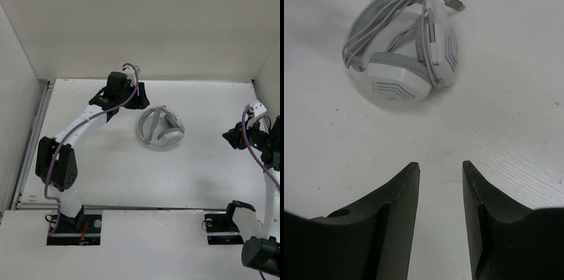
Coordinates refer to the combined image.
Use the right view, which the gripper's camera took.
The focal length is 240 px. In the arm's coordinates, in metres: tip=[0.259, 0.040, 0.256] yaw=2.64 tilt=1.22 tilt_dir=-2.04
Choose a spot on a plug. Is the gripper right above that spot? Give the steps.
Plug: at (458, 5)
Spot straight below the gripper: (459, 199)
Gap right in the picture ~ 0.007 m
Gap up in the picture ~ 0.364 m
Picture right, in the arm's axes = (cos(yaw), sin(yaw)) = (cos(2.64), sin(2.64)) = (-0.877, 0.481)
Picture up, in the arm's axes = (-sin(yaw), cos(yaw)) = (-0.481, -0.877)
Move = gap right * picture right + gap up * picture up = 0.007 * (-0.877, 0.481) + 0.364 * (-0.481, -0.877) = (-0.181, -0.316) m
New position = tip + move = (0.259, 0.040) + (-0.181, -0.316) = (0.078, -0.276) m
Distance to move = sqrt((-0.181)**2 + (-0.316)**2) = 0.364 m
Lined up (within 0.02 m)? 0.364 >= 0.02, so no
